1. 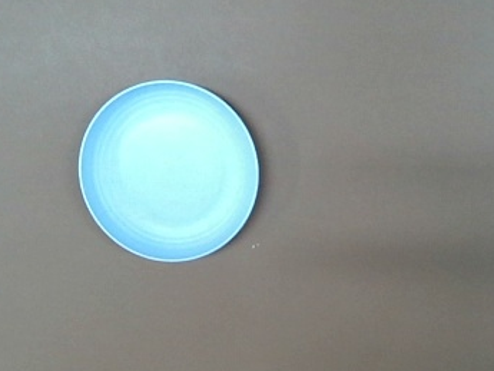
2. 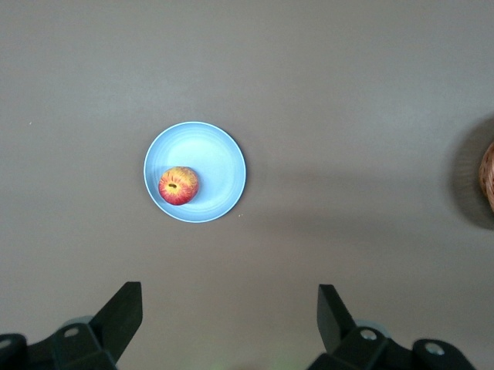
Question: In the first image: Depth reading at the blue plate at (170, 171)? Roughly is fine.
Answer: About 626mm.

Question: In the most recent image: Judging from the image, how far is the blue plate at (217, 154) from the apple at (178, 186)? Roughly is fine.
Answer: About 104mm.

